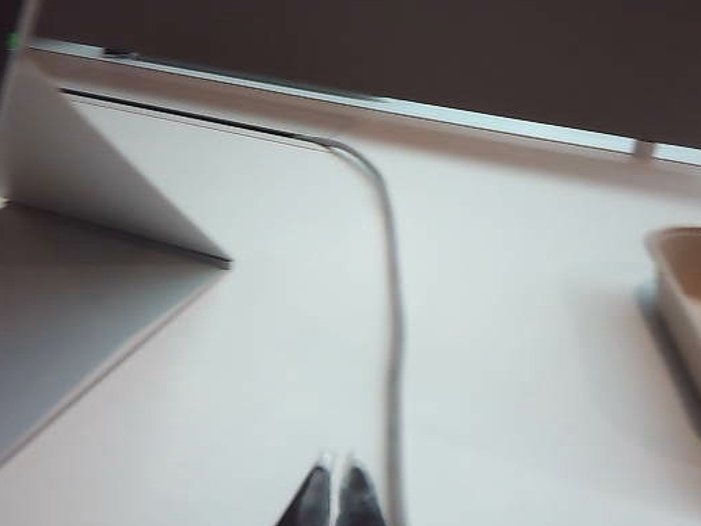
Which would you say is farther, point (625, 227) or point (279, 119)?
point (279, 119)

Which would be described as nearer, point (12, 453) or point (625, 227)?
point (12, 453)

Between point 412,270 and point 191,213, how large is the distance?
168 mm

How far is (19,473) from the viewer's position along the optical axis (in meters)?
0.252

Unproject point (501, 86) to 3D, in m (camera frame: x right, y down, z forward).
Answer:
(0.149, -0.175, 0.596)

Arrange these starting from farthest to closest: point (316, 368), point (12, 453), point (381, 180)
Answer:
point (381, 180) > point (316, 368) > point (12, 453)

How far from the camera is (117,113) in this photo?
64.2cm

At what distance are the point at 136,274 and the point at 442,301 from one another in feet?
0.592

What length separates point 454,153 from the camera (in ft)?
1.880

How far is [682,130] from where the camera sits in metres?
0.543

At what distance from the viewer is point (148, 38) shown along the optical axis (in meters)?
0.770

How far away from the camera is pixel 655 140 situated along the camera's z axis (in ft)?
1.836

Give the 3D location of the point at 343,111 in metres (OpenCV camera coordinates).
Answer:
(-0.007, -0.166, 0.673)

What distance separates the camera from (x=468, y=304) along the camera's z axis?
0.362 m

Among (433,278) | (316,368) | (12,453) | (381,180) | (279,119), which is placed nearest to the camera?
(12,453)

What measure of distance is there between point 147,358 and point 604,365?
0.233 metres

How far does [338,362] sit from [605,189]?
0.319 metres

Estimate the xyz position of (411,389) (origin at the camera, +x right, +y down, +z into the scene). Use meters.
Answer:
(0.030, 0.061, 0.299)

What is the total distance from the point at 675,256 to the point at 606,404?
127 millimetres

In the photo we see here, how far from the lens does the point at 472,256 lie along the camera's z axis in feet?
1.343

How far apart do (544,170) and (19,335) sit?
1.393 ft

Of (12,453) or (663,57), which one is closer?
(12,453)

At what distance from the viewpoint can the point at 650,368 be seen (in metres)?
0.319
